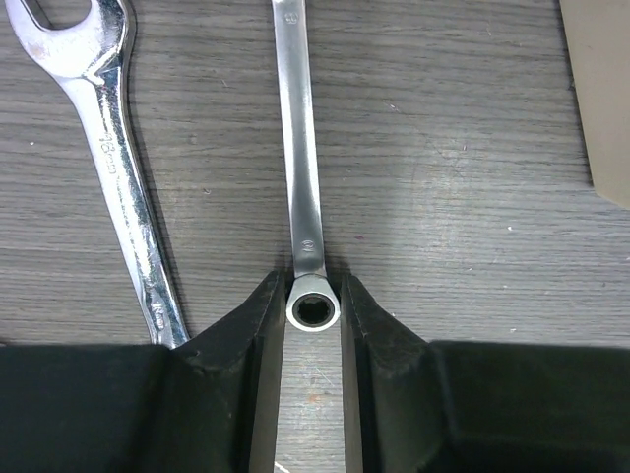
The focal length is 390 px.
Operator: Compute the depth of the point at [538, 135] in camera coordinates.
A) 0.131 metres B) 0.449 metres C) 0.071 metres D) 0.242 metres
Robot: A) 0.131 metres
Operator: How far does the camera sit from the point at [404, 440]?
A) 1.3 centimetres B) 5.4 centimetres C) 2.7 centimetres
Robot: B) 5.4 centimetres
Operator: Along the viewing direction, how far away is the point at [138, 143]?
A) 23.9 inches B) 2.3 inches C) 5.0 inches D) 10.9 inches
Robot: C) 5.0 inches
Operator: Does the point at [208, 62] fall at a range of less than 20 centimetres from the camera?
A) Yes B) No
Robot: A) Yes
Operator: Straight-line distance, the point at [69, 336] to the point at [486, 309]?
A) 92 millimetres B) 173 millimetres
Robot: B) 173 millimetres
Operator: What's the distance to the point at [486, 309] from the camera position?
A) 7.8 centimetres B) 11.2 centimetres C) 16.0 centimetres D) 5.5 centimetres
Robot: C) 16.0 centimetres
